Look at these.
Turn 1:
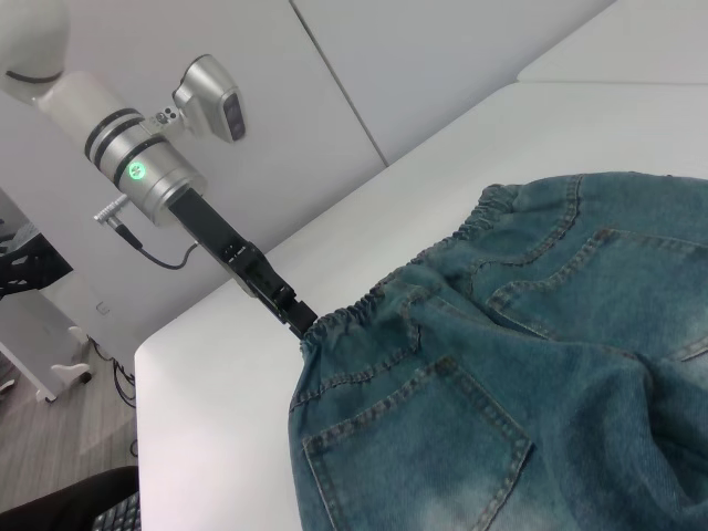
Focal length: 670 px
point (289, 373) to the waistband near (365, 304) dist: 9.3 cm
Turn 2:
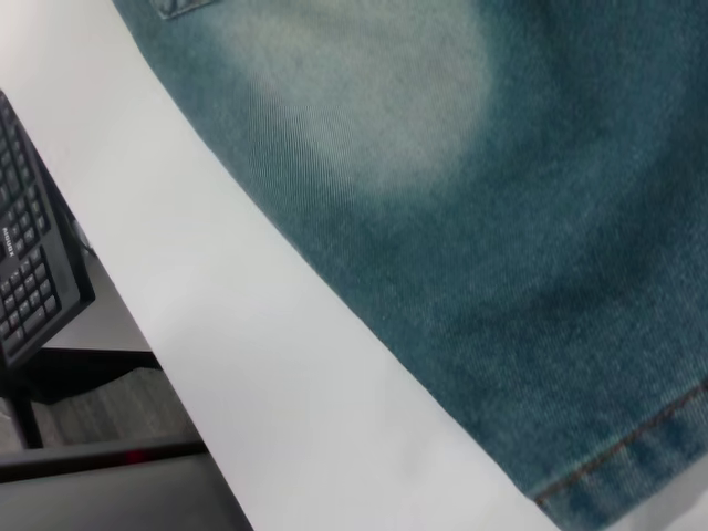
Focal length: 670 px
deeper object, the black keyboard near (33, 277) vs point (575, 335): the black keyboard near (33, 277)
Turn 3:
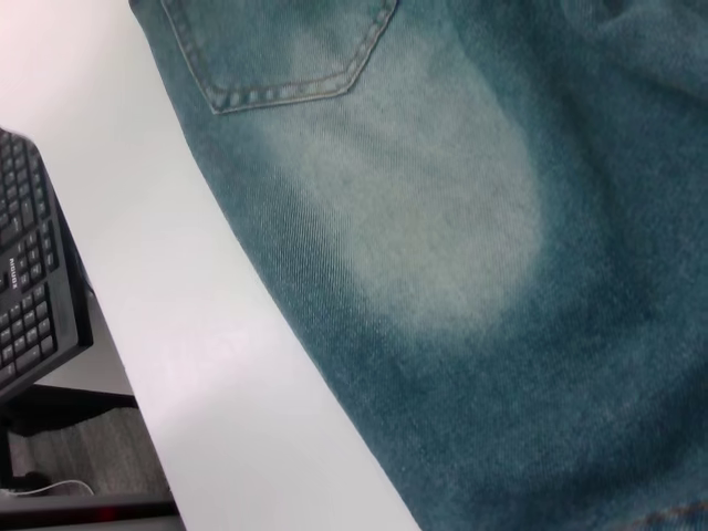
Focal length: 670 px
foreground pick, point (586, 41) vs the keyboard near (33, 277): point (586, 41)
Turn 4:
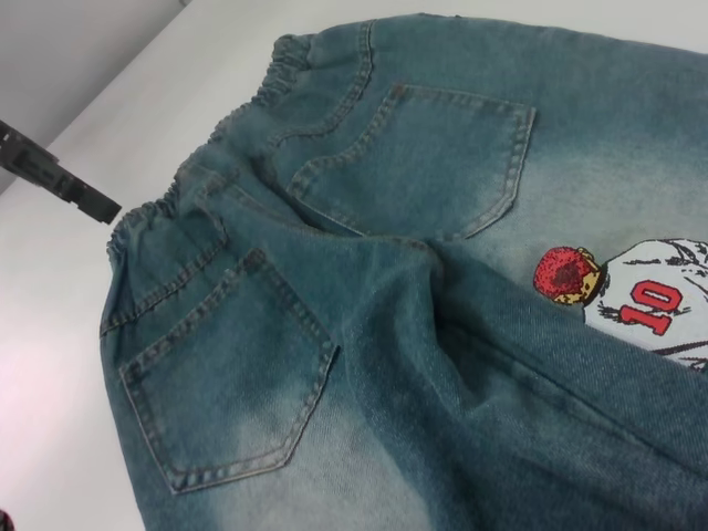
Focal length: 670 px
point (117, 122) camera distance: 67.8 cm
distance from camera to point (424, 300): 29.0 cm
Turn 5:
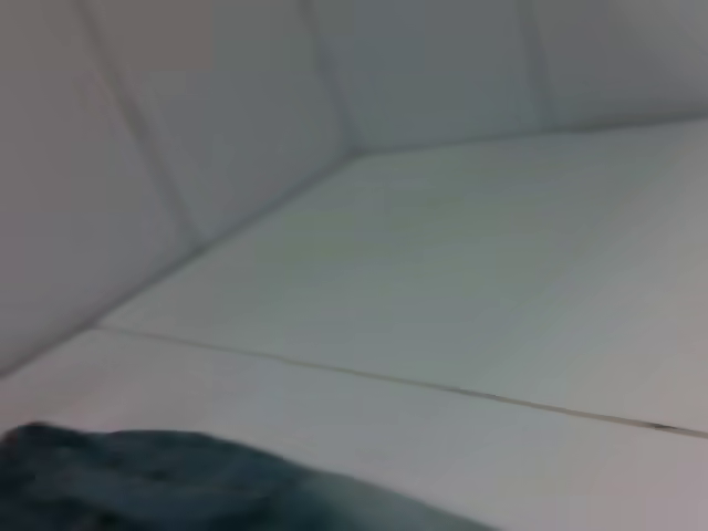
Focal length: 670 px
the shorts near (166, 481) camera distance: 44.6 cm
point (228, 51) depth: 95.2 cm
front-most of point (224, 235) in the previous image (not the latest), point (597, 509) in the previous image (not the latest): point (597, 509) in the previous image (not the latest)
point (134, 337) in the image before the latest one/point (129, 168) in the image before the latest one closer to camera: point (134, 337) in the image before the latest one
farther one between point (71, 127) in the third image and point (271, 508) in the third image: point (71, 127) in the third image
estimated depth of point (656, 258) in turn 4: 27.7 cm
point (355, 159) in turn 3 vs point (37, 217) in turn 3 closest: point (355, 159) in turn 3
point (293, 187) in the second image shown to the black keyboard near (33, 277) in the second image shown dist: 46.0 cm
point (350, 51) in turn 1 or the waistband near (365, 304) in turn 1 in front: the waistband near (365, 304) in turn 1
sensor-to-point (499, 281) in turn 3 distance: 22.5 cm
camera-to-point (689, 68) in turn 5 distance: 78.3 cm
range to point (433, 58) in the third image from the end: 25.5 cm
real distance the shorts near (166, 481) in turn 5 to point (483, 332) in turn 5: 25.8 cm
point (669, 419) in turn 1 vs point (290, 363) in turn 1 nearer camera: point (669, 419) in turn 1
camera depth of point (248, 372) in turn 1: 60.4 cm
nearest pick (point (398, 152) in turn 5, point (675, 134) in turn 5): point (675, 134) in turn 5
